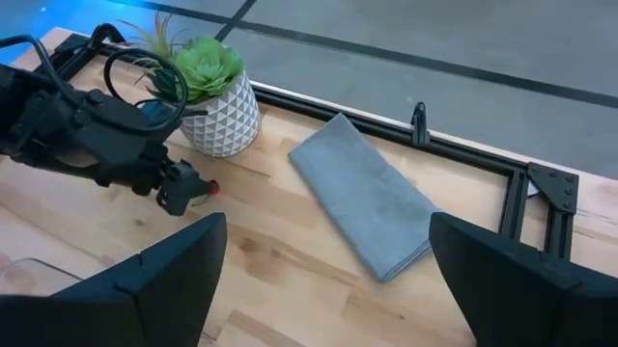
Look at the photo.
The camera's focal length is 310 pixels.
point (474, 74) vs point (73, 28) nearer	point (474, 74)
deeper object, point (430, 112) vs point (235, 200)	point (430, 112)
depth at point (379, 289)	397 millimetres
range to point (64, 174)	541 millimetres
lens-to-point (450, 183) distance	457 millimetres
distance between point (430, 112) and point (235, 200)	1344 millimetres
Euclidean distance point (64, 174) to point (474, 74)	1808 millimetres
